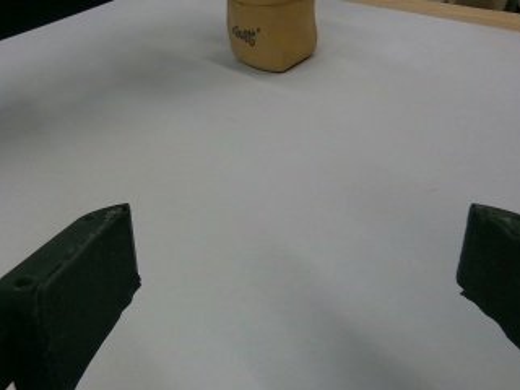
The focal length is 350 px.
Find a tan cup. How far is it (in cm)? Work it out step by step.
Location: (273, 30)
Edge pixels: (229, 35), (316, 35)
Apparent span = 316 - 229 = 87 px
True span ≈ 7.8 cm
Depth = focal length * true span / apparent span = 350 * 7.8 / 87 = 31.4 cm
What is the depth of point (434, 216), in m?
0.183
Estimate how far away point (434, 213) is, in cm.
18.4
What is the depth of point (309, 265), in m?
0.173
